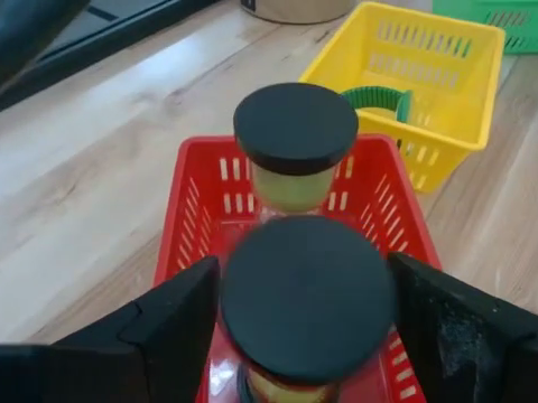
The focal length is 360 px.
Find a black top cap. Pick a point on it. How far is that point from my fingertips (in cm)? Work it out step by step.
Where the fingertips would meet: at (307, 268), depth ~ 11.0 cm
Black top cap: at (295, 118), depth ~ 12.6 cm
Ahead = object depth - fingertip depth = 12.6 - 11.0 = 1.6 cm
Right of the fingertips ~ -0.3 cm
Down from the fingertips ~ -4.9 cm
Total distance = sqrt(ahead**2 + right**2 + down**2) = sqrt(1.6**2 + (-0.3)**2 + (-4.9)**2) = 5.2 cm
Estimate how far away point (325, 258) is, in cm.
8.8
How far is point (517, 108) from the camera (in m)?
0.306
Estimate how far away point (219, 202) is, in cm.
21.3
